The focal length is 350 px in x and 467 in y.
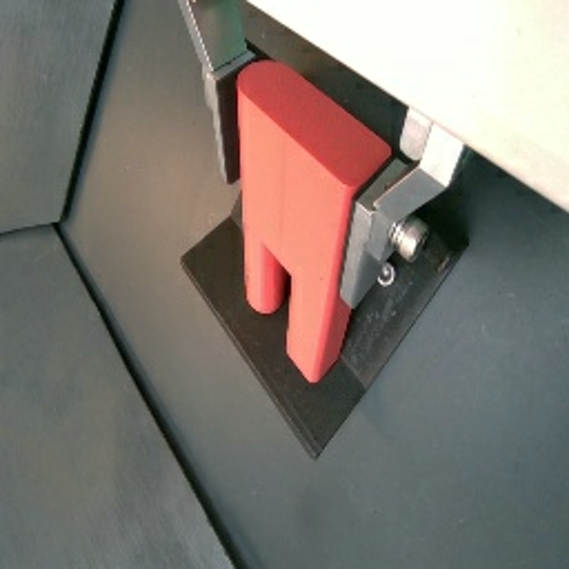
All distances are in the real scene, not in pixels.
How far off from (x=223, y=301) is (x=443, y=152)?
5.61 inches

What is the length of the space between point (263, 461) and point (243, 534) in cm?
5.3

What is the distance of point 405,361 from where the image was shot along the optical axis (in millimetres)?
185

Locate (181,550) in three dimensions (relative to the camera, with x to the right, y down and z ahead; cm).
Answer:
(-7.1, 14.7, 25.3)

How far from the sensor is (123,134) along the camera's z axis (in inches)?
11.50

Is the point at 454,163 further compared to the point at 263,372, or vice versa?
the point at 263,372

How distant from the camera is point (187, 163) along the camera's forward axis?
0.256m

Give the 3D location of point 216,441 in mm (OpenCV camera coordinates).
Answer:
(-47, 90, 263)

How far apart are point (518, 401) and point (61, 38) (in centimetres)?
36.6

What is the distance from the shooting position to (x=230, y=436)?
0.839ft

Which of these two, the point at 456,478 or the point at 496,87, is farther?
the point at 456,478

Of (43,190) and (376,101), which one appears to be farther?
(43,190)

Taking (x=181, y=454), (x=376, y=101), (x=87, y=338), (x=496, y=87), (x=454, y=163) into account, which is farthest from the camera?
(x=87, y=338)

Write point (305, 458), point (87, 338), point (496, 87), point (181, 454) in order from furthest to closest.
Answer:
1. point (87, 338)
2. point (181, 454)
3. point (305, 458)
4. point (496, 87)

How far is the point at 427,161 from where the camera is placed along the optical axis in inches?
3.75

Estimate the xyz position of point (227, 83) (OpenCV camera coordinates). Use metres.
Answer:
(-0.020, -0.060, 0.138)

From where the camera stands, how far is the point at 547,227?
14.8 cm

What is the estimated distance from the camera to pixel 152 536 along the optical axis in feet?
0.841

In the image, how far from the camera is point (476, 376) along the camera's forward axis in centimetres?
16.7

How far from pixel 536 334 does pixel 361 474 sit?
0.107m

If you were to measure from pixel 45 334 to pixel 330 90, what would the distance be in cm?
29.3

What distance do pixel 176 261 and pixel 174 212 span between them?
28 millimetres

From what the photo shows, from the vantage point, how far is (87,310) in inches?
12.68
